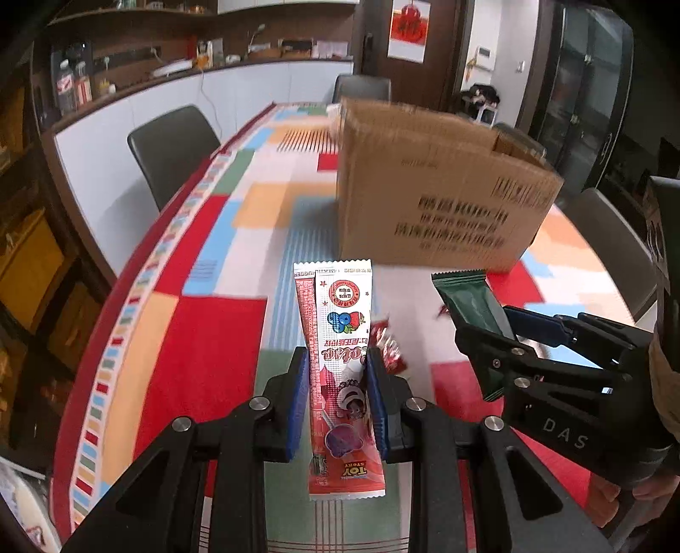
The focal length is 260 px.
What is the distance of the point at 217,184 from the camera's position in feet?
1.256

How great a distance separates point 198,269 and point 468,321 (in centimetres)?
26.7

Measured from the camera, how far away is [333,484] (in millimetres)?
94

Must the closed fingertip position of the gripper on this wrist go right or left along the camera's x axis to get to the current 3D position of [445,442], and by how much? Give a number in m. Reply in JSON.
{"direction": "right", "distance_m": 0.029}

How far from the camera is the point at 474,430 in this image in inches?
2.56

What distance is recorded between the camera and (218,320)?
0.734ft

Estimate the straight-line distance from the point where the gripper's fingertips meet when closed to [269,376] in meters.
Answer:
0.091

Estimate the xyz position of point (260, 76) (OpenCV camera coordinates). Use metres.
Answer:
(-0.550, -1.521, 1.341)

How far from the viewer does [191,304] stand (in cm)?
23.2

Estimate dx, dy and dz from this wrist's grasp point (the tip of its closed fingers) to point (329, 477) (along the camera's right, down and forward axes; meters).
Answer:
(-0.003, 0.050, -0.035)

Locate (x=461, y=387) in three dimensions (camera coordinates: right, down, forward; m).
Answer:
(0.106, 0.084, 0.195)

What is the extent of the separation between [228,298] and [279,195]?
19.7 centimetres

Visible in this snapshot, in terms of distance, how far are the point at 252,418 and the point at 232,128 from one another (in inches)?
80.41

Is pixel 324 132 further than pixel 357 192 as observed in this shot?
Yes

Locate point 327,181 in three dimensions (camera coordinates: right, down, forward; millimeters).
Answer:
(-17, -178, 404)

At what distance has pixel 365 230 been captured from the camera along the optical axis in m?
0.241

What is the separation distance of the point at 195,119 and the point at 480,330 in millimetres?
989

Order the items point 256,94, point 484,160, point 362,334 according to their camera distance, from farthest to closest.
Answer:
point 256,94
point 484,160
point 362,334

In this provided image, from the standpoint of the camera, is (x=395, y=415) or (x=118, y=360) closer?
(x=395, y=415)

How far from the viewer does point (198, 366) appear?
0.630 ft

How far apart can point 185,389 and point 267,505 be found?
113mm

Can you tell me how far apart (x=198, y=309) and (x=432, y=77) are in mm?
2591

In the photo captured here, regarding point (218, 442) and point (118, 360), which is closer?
point (218, 442)

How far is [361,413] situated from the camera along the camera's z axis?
0.348 ft

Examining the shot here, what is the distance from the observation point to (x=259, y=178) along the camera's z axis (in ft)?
1.312

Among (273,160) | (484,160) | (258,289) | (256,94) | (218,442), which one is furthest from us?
(256,94)

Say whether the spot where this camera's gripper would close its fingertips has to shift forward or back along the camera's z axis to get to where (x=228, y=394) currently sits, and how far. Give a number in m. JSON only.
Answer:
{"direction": "forward", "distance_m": 0.051}
